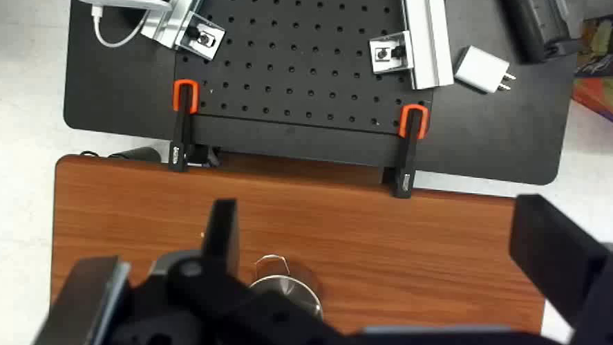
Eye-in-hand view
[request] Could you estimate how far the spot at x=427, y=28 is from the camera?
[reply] I'd say 55.5 centimetres.
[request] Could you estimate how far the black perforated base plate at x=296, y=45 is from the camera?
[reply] I'd say 58.5 centimetres.
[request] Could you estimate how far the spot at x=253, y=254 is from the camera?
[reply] I'd say 61.4 centimetres.
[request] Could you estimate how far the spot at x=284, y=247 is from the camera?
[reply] I'd say 61.1 centimetres.
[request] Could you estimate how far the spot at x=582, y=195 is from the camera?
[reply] I'd say 133.5 centimetres.
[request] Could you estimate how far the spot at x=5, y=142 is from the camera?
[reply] I'd say 133.3 centimetres.
